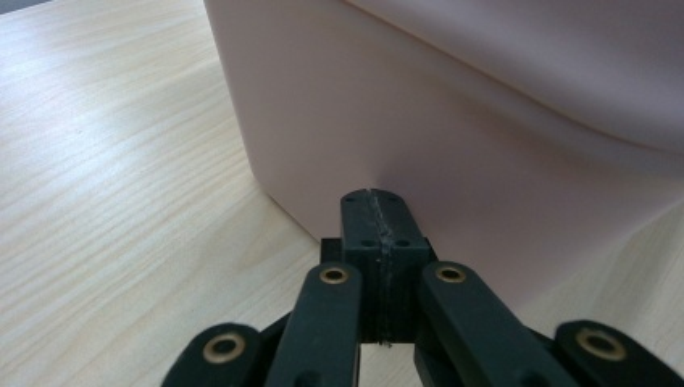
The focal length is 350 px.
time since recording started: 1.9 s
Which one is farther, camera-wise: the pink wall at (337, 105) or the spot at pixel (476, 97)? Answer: The pink wall at (337, 105)
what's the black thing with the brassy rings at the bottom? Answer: it's a gripper with its fingers closed together.
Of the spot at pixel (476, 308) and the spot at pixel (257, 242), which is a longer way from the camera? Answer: The spot at pixel (257, 242)
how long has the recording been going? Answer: 1.9 seconds
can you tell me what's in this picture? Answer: a closed black robot gripper is right up against a smooth pale pink box-like object on a light wood-grain surface.
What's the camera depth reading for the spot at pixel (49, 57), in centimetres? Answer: 27.3 centimeters
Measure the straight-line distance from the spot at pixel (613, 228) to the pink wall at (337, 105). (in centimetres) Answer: 6.6 centimeters
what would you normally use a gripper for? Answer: it's used for grabbing, holding and moving things.
